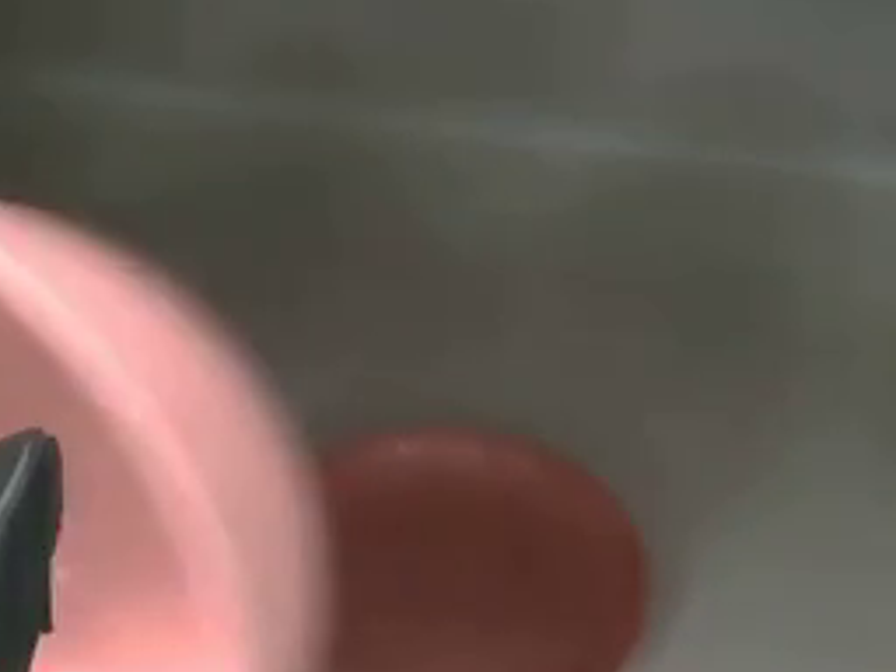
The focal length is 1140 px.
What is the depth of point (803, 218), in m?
0.648
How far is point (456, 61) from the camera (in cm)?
65.2
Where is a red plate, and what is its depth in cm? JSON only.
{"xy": [484, 537], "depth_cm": 45.1}
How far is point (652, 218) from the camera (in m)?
0.663
